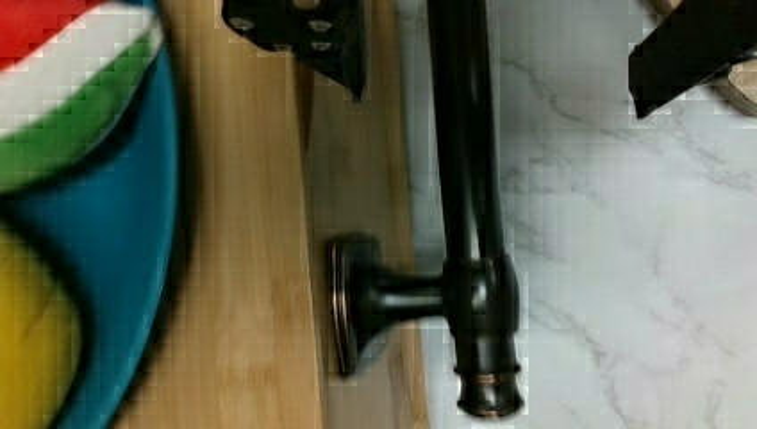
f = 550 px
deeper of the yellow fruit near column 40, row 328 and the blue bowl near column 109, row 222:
blue bowl
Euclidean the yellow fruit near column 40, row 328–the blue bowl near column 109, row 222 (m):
0.041
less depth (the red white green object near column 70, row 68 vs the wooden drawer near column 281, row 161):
red white green object
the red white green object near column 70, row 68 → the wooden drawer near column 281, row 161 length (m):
0.062
